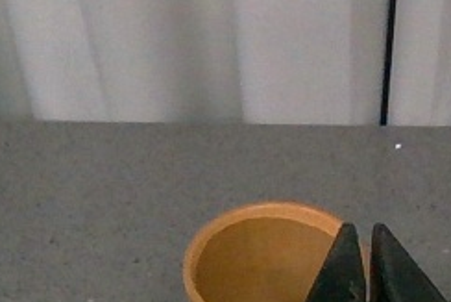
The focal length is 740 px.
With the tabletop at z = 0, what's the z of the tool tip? 0.284 m
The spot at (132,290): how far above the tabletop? 0.000 m
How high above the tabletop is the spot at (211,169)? 0.000 m
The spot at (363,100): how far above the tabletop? 0.021 m
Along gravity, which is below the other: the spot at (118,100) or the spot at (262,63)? the spot at (118,100)
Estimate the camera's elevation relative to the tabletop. 0.353 m
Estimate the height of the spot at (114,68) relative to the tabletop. 0.053 m
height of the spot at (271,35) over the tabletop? 0.083 m
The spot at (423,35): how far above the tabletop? 0.087 m
